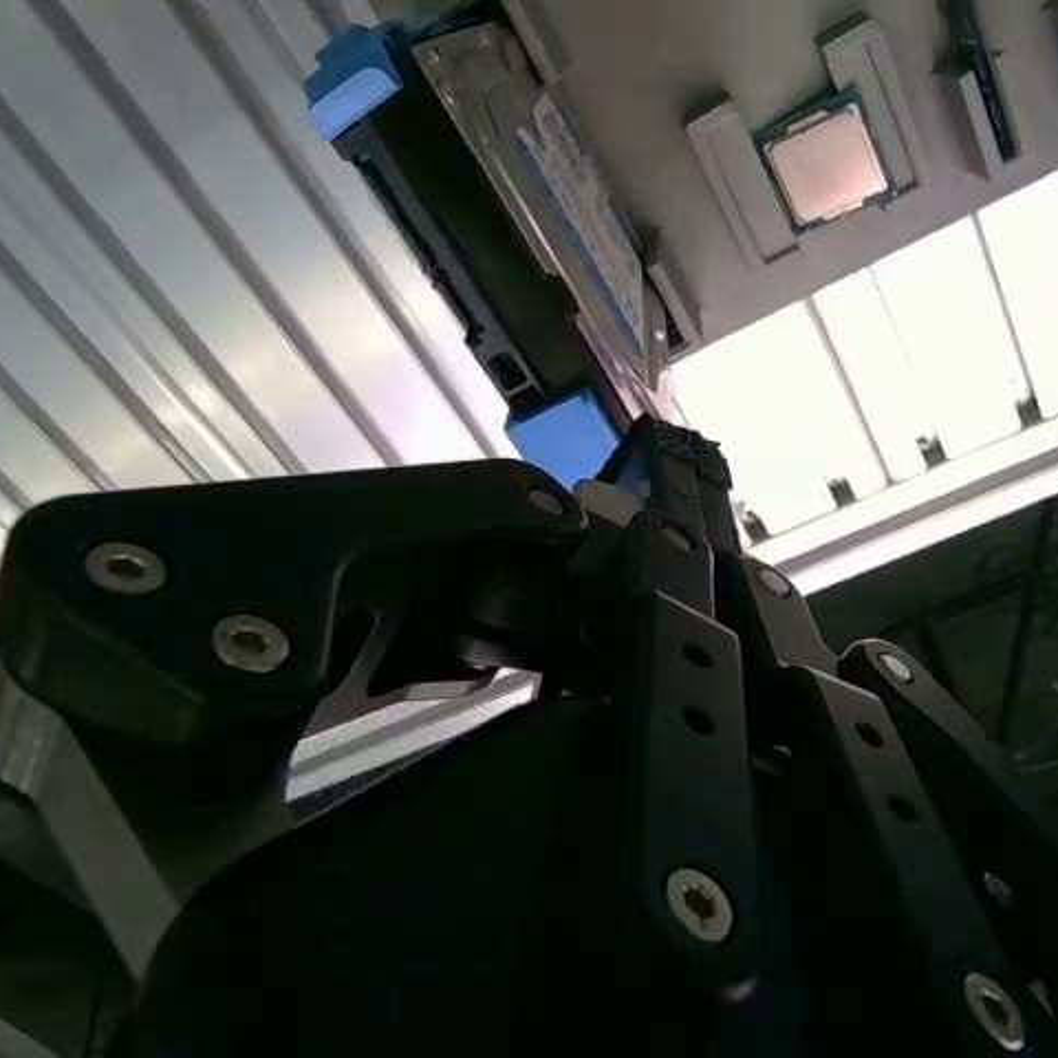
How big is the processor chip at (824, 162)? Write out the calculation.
Real size ≈ 3.4 cm
Edge pixels: (805, 115), (845, 213)
Apparent size = sqrt((845 - 805)^2 + (213 - 115)^2) = 106 px
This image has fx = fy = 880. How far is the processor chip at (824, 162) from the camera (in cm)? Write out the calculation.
Depth = focal length * real size / apparent size = 880 * 3.4 / 106 = 28.2 cm
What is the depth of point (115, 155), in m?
0.307
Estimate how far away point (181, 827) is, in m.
0.068
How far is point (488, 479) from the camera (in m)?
0.111
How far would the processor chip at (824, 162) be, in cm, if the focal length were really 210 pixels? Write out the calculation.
Depth = focal length * real size / apparent size = 210 * 3.4 / 106 = 6.7 cm
